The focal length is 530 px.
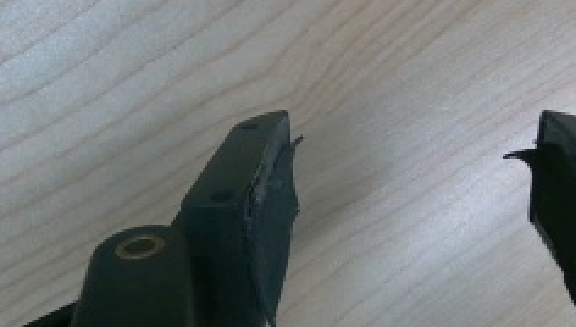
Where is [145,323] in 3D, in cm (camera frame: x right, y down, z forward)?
(-1.6, 1.8, 6.4)

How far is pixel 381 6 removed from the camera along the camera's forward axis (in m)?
0.151

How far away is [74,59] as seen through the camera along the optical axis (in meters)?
0.145

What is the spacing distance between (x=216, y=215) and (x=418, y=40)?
0.320 ft

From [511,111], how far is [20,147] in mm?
134

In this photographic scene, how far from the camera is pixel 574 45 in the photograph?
15.5 centimetres

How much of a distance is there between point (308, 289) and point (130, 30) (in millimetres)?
84

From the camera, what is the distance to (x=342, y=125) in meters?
0.150

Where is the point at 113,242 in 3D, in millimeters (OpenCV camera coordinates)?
(-24, 11, 79)

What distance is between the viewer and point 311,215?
0.149 metres

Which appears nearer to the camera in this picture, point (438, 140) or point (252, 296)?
point (252, 296)

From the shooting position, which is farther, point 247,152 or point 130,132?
point 130,132

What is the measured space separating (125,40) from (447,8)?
90 mm

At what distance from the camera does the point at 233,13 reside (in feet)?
0.484

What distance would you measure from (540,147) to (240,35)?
0.084m

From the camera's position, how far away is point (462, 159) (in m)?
0.152

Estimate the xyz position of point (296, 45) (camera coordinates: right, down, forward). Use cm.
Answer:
(0.3, -3.3, 14.9)

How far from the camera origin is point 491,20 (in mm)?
153

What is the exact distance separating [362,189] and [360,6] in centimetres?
5.2

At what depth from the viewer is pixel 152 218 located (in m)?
0.146

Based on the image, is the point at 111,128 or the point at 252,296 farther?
the point at 111,128
